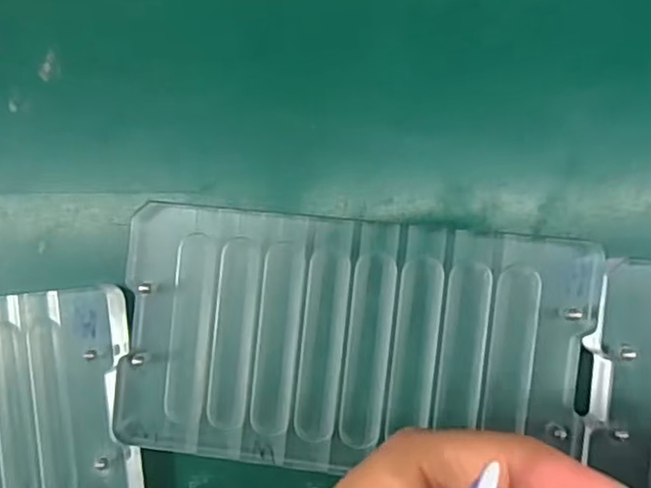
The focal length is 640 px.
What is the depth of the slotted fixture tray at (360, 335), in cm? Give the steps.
Edges: (125, 286), (597, 326)
Actual span ≈ 12.9 cm
Apparent span = √((597 - 125)² + (326 - 286)²) = 474 px
Depth = focal length · actual span / apparent span = 640 · 12.9 / 474 = 17.4 cm
